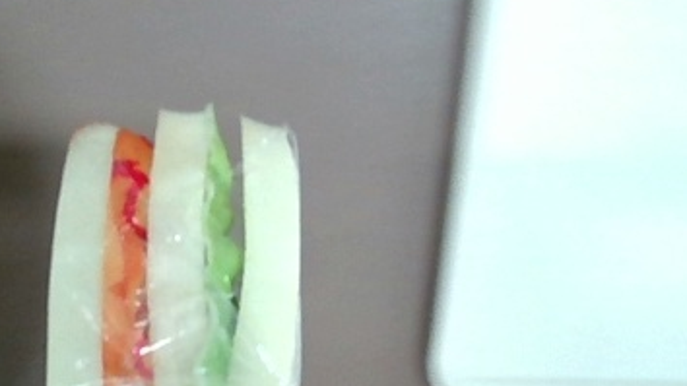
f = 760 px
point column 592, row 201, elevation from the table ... 0.0 inches
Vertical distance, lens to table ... 14.5 inches
